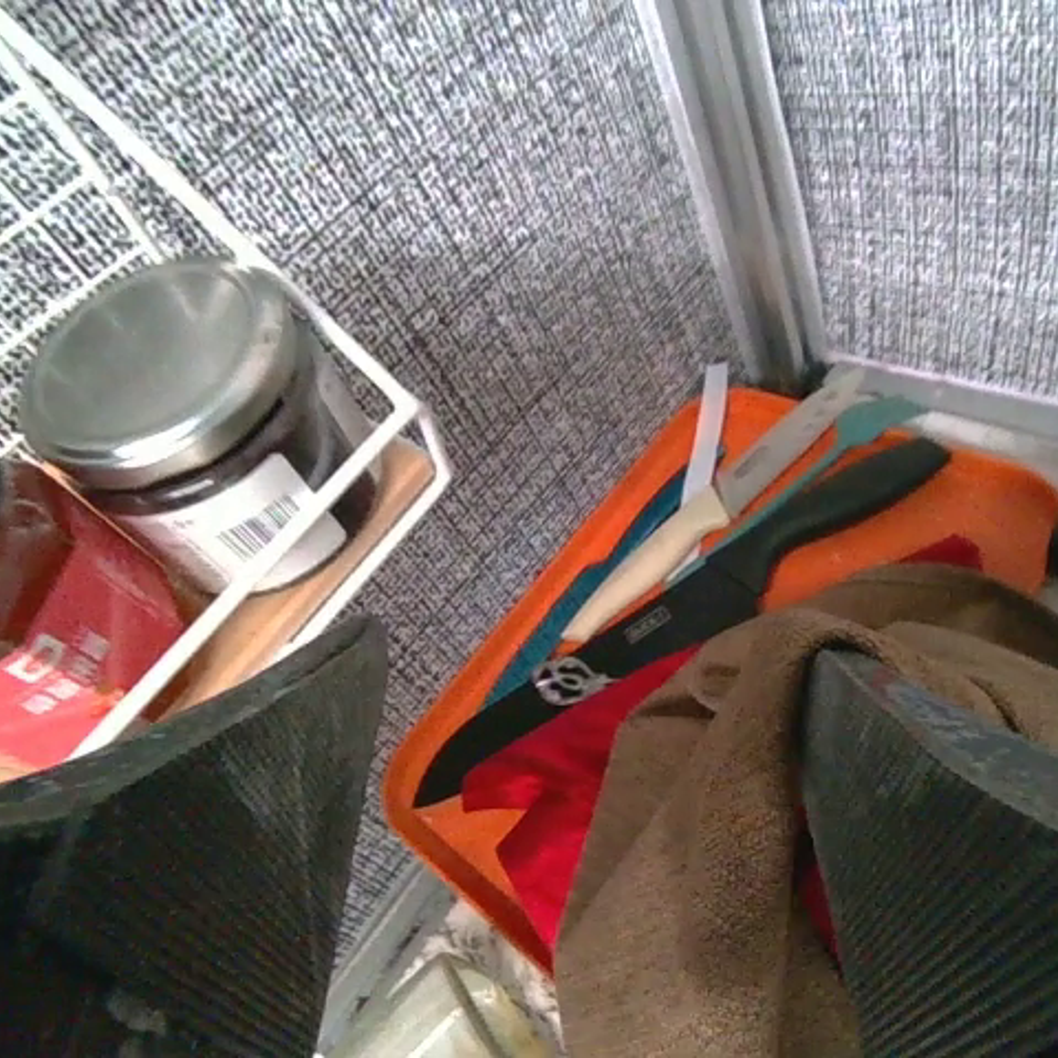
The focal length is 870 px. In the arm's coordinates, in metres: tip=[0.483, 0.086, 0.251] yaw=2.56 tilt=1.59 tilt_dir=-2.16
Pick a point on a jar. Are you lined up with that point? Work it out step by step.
Jar: at (184, 408)
Where the gripper would land if lowered straight down: (785, 978)
Error right in the image ≈ -0.079 m
Error up in the image ≈ 0.060 m
Image right, in the arm's axes = (cos(yaw), sin(yaw)) = (cos(2.56), sin(2.56)) = (-0.836, 0.549)
Image up, in the arm's axes = (-sin(yaw), cos(yaw)) = (-0.549, -0.836)
Move = error right × image right + error up × image up = -0.079 × (-0.836, 0.549) + 0.060 × (-0.549, -0.836) = (0.033, -0.094) m
Target = tip + move = (0.483, 0.086) + (0.033, -0.094) = (0.516, -0.008) m
Distance to move = √(0.033² + (-0.094)²) = 0.100 m
Lined up (within 0.02 m)? 0.100 ≥ 0.02, so no
